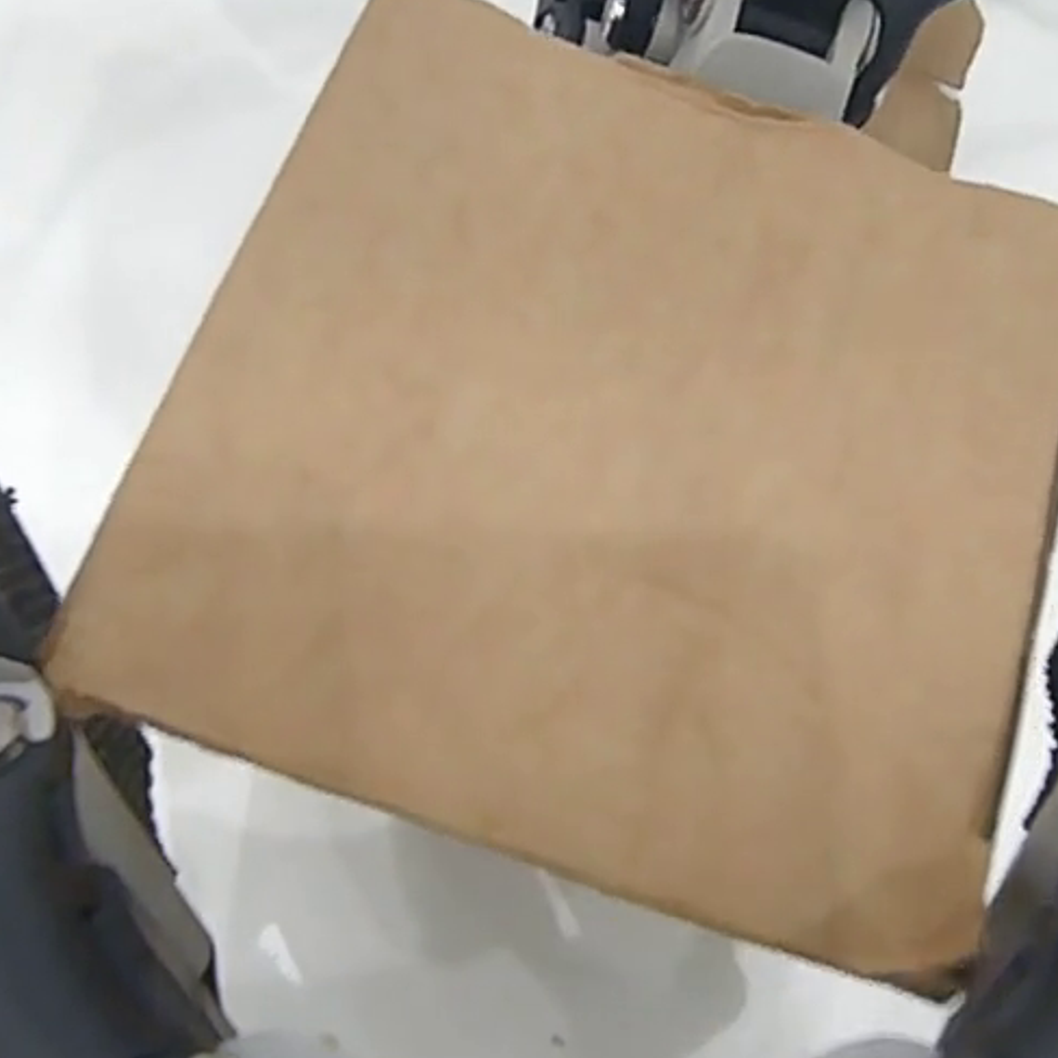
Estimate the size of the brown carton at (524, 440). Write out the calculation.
Actual size ≈ 7.9 cm
Edges: (201, 328), (1034, 618)
Apparent size = √((1034 − 201)² + (618 − 328)²) = 882 px
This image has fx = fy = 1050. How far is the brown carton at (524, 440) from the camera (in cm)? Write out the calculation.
Depth = focal length × actual size ÷ apparent size = 1050 × 7.9 ÷ 882 = 9.4 cm
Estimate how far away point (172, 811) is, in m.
0.155
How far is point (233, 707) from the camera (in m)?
0.081
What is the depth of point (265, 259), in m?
0.097
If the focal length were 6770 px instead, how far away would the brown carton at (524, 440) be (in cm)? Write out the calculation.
Depth = focal length × actual size ÷ apparent size = 6770 × 7.9 ÷ 882 = 60.6 cm
